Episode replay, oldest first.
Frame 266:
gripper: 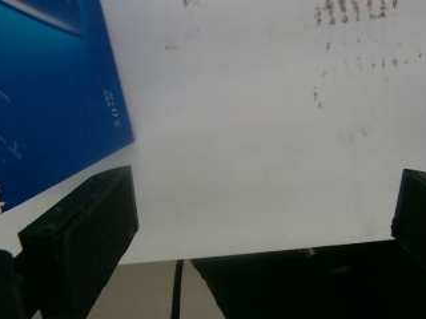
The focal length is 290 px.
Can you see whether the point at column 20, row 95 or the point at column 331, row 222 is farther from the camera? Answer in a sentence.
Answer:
The more distant is the point at column 331, row 222.
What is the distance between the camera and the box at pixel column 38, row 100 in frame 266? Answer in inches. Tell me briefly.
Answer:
Close to 6.6 inches.
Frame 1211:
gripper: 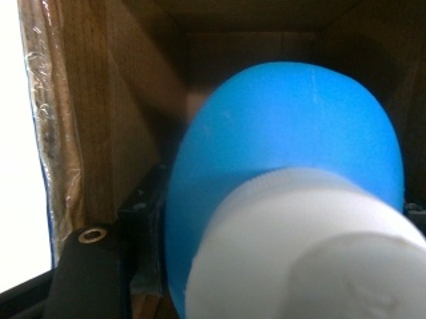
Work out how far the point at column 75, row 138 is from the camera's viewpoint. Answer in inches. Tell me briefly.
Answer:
Approximately 2.8 inches.
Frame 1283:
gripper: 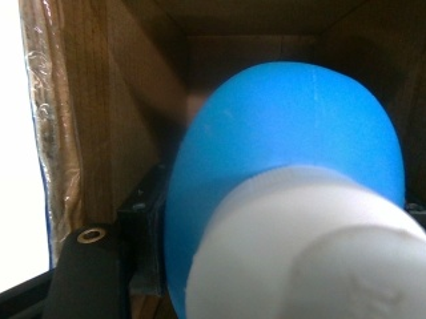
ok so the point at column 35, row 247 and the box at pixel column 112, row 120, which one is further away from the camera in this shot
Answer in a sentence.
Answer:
The more distant is the point at column 35, row 247.
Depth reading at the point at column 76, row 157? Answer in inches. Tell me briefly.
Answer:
Looks like 2.8 inches.
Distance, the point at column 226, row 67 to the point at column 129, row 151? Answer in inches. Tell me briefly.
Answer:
Around 5.3 inches.
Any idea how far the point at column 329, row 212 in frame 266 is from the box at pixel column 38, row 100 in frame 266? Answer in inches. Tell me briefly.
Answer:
Around 10.7 inches.
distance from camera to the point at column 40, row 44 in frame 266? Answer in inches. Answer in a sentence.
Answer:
That's 6.9 inches.
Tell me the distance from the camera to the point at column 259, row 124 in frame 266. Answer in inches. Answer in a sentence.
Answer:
It's roughly 11.0 inches from the lens.
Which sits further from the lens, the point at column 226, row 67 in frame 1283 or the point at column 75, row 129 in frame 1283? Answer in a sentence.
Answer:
The point at column 226, row 67 in frame 1283 is the more distant one.
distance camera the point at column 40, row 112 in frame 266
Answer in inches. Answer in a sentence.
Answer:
I'd say 6.6 inches.
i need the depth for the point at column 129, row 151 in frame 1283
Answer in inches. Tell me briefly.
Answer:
Looks like 3.9 inches.
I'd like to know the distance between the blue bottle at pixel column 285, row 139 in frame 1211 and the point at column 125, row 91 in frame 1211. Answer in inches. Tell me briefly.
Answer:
Just about 2.3 inches.
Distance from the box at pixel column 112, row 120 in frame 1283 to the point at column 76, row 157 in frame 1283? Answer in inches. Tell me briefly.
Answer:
Around 0.8 inches.
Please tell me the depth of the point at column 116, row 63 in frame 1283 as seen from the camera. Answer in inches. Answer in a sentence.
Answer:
I'd say 3.6 inches.
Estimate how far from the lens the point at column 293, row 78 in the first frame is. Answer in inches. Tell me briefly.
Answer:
Depth: 10.4 inches.
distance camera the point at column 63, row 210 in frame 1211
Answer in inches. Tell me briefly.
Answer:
Close to 2.9 inches.
